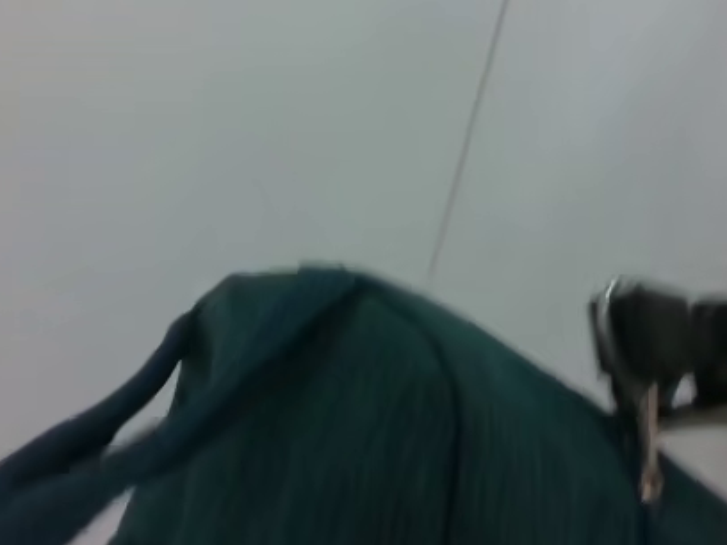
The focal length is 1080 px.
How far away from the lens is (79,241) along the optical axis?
19.13 inches

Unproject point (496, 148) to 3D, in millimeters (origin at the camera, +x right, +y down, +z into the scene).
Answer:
(88, -83, 720)

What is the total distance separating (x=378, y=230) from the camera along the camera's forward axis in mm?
650

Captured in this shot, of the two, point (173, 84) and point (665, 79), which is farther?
point (665, 79)

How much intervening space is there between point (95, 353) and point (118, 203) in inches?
2.86

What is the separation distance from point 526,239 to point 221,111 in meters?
0.319

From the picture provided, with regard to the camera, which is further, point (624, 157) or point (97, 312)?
point (624, 157)

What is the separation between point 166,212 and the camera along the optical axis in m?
0.519

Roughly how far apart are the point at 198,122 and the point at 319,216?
4.30 inches

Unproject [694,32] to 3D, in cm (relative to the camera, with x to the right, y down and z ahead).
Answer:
(27.2, -19.8, 89.6)

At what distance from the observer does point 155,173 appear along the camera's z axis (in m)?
0.508

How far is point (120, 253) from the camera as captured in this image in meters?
0.505

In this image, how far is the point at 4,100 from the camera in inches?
17.33

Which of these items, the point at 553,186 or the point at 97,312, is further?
the point at 553,186

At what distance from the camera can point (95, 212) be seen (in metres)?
0.489

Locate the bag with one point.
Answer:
[373, 485]

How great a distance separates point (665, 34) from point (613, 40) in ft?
0.260

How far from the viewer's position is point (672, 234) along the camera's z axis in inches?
37.86
